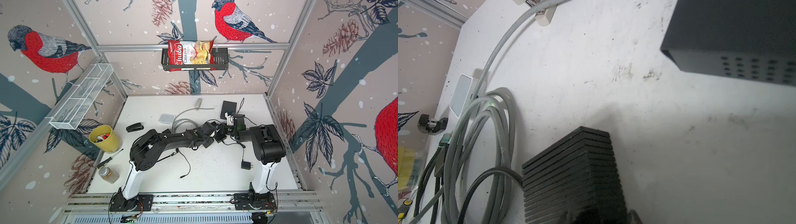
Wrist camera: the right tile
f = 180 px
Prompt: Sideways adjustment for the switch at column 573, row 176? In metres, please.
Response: 0.014 m to the left

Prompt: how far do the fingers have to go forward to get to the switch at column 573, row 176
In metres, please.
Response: 0.018 m

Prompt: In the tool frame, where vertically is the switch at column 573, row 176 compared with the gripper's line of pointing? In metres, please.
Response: 0.011 m up

